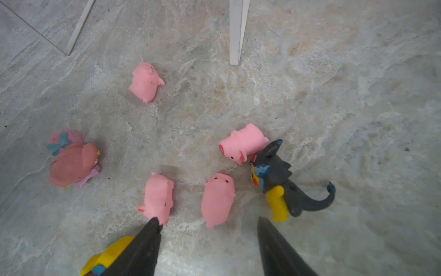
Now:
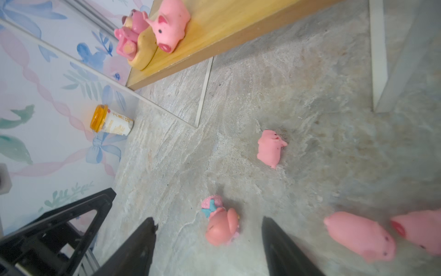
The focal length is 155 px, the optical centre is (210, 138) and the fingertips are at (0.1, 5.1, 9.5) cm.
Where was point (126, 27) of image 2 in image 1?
out of view
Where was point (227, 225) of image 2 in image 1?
[80, 160]
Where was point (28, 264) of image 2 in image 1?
out of view
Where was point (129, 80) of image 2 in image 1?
out of view
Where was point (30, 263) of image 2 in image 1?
out of view
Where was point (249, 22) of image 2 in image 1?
out of view
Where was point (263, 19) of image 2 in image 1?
out of view
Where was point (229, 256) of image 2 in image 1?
[83, 199]
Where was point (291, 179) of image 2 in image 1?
[162, 116]
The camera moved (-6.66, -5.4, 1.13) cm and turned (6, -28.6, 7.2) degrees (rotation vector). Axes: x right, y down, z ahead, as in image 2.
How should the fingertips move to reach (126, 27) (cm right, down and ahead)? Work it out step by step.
Same point in image 1: out of view, so can't triangulate
Depth by eye ≈ 18.0 cm
Right of the camera ≈ -9.8 cm
Down from the camera ≈ -12.1 cm
From the fingertips = (right, down, depth) - fingertips = (-9.8, -12.1, 18.0) - (0.1, 5.1, 9.5) = (-9.9, -17.2, 8.5) cm
Between the fingers? no
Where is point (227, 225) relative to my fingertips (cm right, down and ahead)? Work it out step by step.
Same point in image 1: (80, 160)
Lens distortion: small
Corrected for the turn = (80, 160) rotated by (-6, 28.6, -7.2) degrees = (181, 179)
Disparity in x = 181 - 227 = -46 px
Pixels from centre = 181 - 210 = -29 px
Depth = (focal length · move right - pixels from centre · move ahead) / disparity = (155 · (-6.66) - (-29) · 1.13) / (-46) = (-1032.3 - (-32.77)) / (-46) = -999.53 / (-46) = 21.7 cm
Right of the camera ≈ 2.3 cm
Down from the camera ≈ 11.4 cm
From the fingertips = (right, down, depth) - fingertips = (2.3, 11.4, 21.7) - (0.1, 5.1, 9.5) = (2.2, 6.3, 12.2) cm
Between the fingers? no
